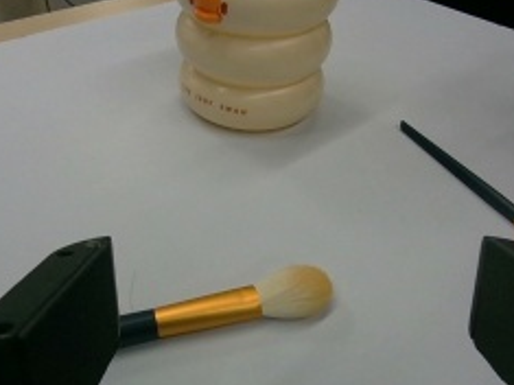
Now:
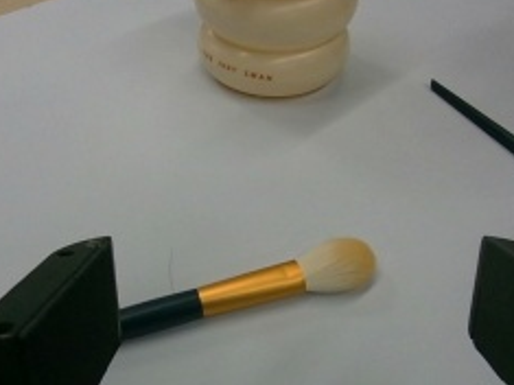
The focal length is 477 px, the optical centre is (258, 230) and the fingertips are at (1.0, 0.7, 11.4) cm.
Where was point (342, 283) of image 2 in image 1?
[298, 309]
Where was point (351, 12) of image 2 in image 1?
[324, 53]
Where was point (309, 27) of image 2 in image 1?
[283, 66]
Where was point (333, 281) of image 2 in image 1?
[289, 306]
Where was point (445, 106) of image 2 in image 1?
[413, 145]
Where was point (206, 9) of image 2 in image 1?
[186, 46]
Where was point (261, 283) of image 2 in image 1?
[217, 306]
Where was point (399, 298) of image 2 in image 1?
[357, 325]
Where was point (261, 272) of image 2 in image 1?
[218, 295]
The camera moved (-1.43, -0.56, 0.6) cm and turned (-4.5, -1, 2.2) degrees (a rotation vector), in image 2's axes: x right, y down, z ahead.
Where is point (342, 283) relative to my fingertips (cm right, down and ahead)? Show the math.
In image 1: (298, 309)
Lens distortion: small
With the camera's turn undone = (298, 309) rotated by (4.5, 1, -2.2) degrees = (308, 269)
Shift in x = 308 - 342 = -34 px
Pixels from centre = 308 - 258 = 50 px
Depth = (focal length * move right - pixels from centre * move ahead) / shift = (477 * (-1.43) - 50 * 0.6) / (-34) = (-682.11 - 30) / (-34) = -712.11 / (-34) = 20.9 cm
Right of the camera = (x - centre x) * depth / focal length = (342 - 258) * 20.9 / 477 = 3.7 cm
Down from the camera = (y - centre y) * depth / focal length = (283 - 230) * 20.9 / 477 = 2.3 cm
From the fingertips = (right, down, depth) - fingertips = (3.7, 2.3, 20.9) - (1.0, 0.7, 11.4) = (2.7, 1.6, 9.5) cm
Between the fingers? no
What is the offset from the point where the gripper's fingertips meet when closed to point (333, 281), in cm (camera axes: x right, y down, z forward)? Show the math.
In image 1: (289, 306)
Lens distortion: small
With the camera's turn undone = (289, 306) rotated by (4.5, 1, -2.2) degrees = (299, 267)
Shift in x = 299 - 333 = -34 px
Pixels from centre = 299 - 258 = 41 px
Depth = (focal length * move right - pixels from centre * move ahead) / shift = (477 * (-1.43) - 41 * 0.6) / (-34) = (-682.11 - 24.6) / (-34) = -706.71 / (-34) = 20.8 cm
Right of the camera = (x - centre x) * depth / focal length = (333 - 258) * 20.8 / 477 = 3.3 cm
Down from the camera = (y - centre y) * depth / focal length = (281 - 230) * 20.8 / 477 = 2.2 cm
From the fingertips = (right, down, depth) - fingertips = (3.3, 2.2, 20.8) - (1.0, 0.7, 11.4) = (2.3, 1.5, 9.4) cm
Between the fingers? no
